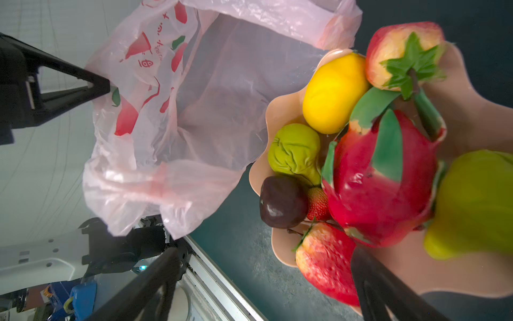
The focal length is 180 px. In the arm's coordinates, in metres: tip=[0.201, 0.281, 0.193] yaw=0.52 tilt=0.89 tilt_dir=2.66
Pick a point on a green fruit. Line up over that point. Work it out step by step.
Green fruit: at (473, 222)
Spot straight below the gripper: (319, 233)
Offset right in the picture ≈ 0.102 m
Offset up in the picture ≈ 0.015 m
Picture right, in the arm's axes = (cos(yaw), sin(yaw)) = (cos(0.52), sin(0.52)) = (0.868, 0.497)
Picture up, in the arm's axes = (-sin(yaw), cos(yaw)) = (-0.497, 0.868)
Move = offset right * picture right + offset up * picture up = 0.102 * (0.868, 0.497) + 0.015 * (-0.497, 0.868) = (0.081, 0.064) m
Goal = tip + move = (0.201, 0.281) + (0.081, 0.064) = (0.282, 0.345) m
Length of the move = sqrt(0.081^2 + 0.064^2) = 0.103 m
Already lined up (within 0.02 m)? 0.103 >= 0.02, so no
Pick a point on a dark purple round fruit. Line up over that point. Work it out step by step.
Dark purple round fruit: at (284, 196)
Spot straight below the gripper: (319, 233)
Offset right in the picture ≈ -0.033 m
Offset up in the picture ≈ 0.034 m
Picture right, in the arm's axes = (cos(yaw), sin(yaw)) = (cos(0.52), sin(0.52)) = (0.868, 0.497)
Picture up, in the arm's axes = (-sin(yaw), cos(yaw)) = (-0.497, 0.868)
Move = offset right * picture right + offset up * picture up = -0.033 * (0.868, 0.497) + 0.034 * (-0.497, 0.868) = (-0.046, 0.013) m
Goal = tip + move = (0.201, 0.281) + (-0.046, 0.013) = (0.155, 0.294) m
Length of the move = sqrt((-0.046)^2 + 0.013^2) = 0.048 m
Already lined up (within 0.02 m)? 0.048 >= 0.02, so no
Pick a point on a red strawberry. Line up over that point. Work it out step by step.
Red strawberry: at (318, 198)
Spot straight below the gripper: (319, 233)
Offset right in the picture ≈ -0.009 m
Offset up in the picture ≈ 0.033 m
Picture right, in the arm's axes = (cos(yaw), sin(yaw)) = (cos(0.52), sin(0.52)) = (0.868, 0.497)
Picture up, in the arm's axes = (-sin(yaw), cos(yaw)) = (-0.497, 0.868)
Move = offset right * picture right + offset up * picture up = -0.009 * (0.868, 0.497) + 0.033 * (-0.497, 0.868) = (-0.024, 0.024) m
Goal = tip + move = (0.201, 0.281) + (-0.024, 0.024) = (0.177, 0.305) m
Length of the move = sqrt((-0.024)^2 + 0.024^2) = 0.034 m
Already lined up (within 0.02 m)? 0.034 >= 0.02, so no
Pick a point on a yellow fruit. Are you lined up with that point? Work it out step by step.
Yellow fruit: at (339, 85)
Spot straight below the gripper: (319, 233)
Offset right in the picture ≈ 0.036 m
Offset up in the picture ≈ 0.133 m
Picture right, in the arm's axes = (cos(yaw), sin(yaw)) = (cos(0.52), sin(0.52)) = (0.868, 0.497)
Picture up, in the arm's axes = (-sin(yaw), cos(yaw)) = (-0.497, 0.868)
Move = offset right * picture right + offset up * picture up = 0.036 * (0.868, 0.497) + 0.133 * (-0.497, 0.868) = (-0.035, 0.133) m
Goal = tip + move = (0.201, 0.281) + (-0.035, 0.133) = (0.166, 0.414) m
Length of the move = sqrt((-0.035)^2 + 0.133^2) = 0.138 m
Lined up (within 0.02 m)? 0.138 >= 0.02, so no
